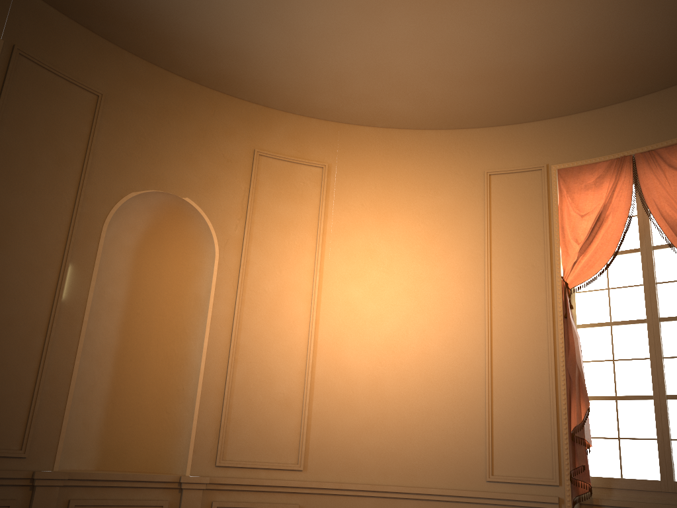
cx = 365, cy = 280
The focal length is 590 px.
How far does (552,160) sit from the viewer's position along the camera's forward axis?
5428 millimetres

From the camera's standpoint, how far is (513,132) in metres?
5.66

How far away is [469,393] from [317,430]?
52.5 inches

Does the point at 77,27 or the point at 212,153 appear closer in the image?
the point at 77,27

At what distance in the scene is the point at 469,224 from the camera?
549 cm

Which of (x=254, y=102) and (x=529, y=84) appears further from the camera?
(x=254, y=102)

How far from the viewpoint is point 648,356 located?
4.74 metres

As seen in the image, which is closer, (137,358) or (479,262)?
(137,358)

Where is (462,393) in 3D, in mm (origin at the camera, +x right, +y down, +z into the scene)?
(833, 970, 5043)

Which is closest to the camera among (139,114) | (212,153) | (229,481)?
(229,481)

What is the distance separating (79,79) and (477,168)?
11.5 ft

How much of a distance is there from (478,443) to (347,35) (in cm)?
348

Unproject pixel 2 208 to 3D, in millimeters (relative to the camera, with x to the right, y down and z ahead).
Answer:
(-2486, -495, 4012)

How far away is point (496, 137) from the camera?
5.69 metres

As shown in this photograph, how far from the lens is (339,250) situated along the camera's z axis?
5440 millimetres

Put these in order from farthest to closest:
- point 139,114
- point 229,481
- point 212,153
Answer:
point 212,153 → point 139,114 → point 229,481

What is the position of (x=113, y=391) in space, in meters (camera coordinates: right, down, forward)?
(-2.06, 0.90, 4.79)

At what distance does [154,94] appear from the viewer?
5.05 metres

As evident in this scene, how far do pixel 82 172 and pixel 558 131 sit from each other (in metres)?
4.14

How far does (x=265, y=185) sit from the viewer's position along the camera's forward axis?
17.8 feet

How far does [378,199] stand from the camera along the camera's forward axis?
563 centimetres

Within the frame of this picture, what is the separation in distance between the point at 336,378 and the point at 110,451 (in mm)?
1900

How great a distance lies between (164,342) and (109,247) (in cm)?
92
